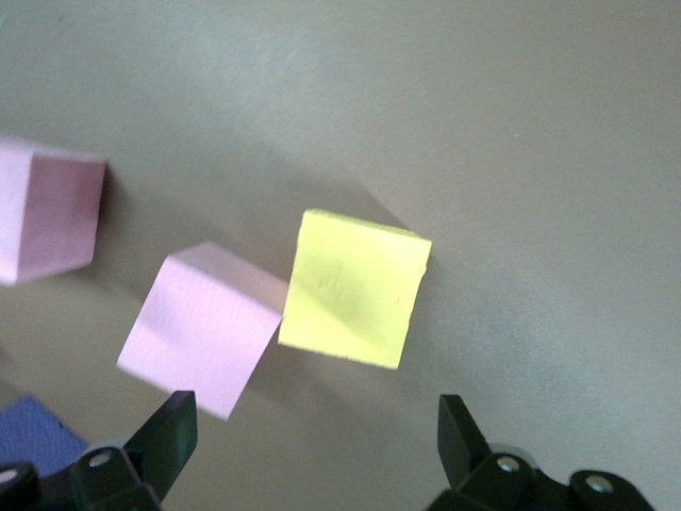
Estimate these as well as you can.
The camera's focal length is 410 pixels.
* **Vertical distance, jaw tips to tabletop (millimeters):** 95
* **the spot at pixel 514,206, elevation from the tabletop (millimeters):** 0
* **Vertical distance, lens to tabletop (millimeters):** 247
